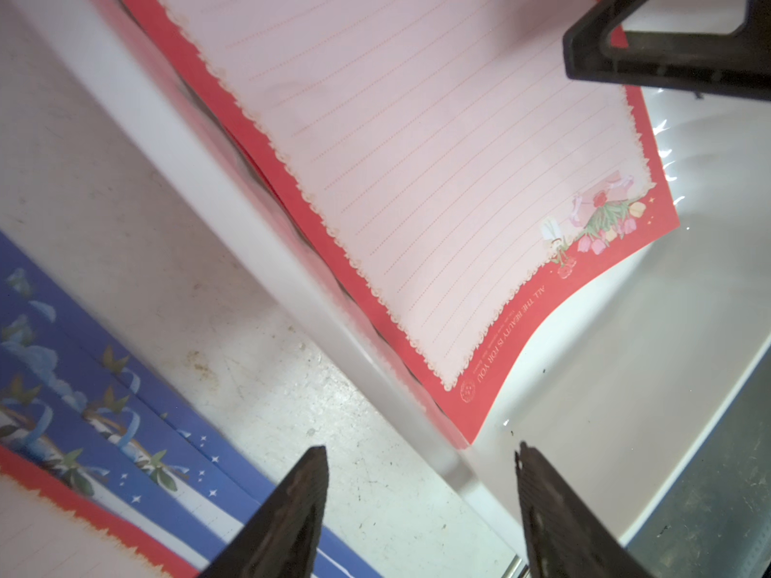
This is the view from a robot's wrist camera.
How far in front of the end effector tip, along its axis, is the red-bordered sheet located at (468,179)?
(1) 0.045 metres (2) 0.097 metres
(2)
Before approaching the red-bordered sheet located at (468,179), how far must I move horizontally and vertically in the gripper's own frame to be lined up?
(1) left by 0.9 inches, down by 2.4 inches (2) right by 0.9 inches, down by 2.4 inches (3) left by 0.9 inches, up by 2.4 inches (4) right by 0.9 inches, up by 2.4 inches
(4)
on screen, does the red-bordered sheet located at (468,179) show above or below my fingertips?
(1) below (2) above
(2)
